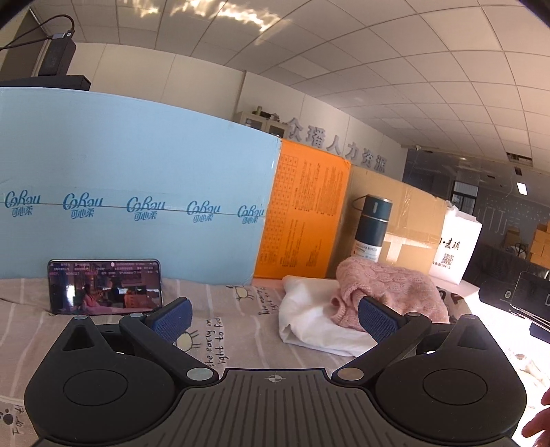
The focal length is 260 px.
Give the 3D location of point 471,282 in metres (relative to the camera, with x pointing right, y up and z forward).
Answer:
(1.464, -0.343, 1.503)

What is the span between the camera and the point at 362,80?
3110 mm

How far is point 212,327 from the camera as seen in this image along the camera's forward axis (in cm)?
28.1

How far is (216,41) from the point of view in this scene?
265.8cm

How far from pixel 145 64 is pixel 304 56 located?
7.835 ft

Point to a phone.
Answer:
(105, 287)

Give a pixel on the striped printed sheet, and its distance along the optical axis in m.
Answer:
(223, 309), 0.359 m

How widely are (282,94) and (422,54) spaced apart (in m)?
2.671

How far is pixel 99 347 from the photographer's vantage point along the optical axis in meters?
0.062

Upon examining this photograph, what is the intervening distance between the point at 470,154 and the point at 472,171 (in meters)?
0.907

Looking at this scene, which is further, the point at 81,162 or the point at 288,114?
the point at 288,114

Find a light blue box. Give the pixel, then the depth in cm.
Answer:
(131, 186), 28.8 cm

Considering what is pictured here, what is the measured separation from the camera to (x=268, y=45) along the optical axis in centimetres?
268.1

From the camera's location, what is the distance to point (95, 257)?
0.277 m

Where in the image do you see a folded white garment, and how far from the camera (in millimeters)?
(309, 320), 333 millimeters

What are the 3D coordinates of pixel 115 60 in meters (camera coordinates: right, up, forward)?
(-2.441, 2.680, 2.613)

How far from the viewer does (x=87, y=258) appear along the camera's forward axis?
0.885 ft

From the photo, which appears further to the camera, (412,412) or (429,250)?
(429,250)

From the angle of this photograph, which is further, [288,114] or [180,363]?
[288,114]

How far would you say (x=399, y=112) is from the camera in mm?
3814

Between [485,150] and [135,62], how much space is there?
6.408 metres

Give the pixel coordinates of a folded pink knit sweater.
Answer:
(388, 292)
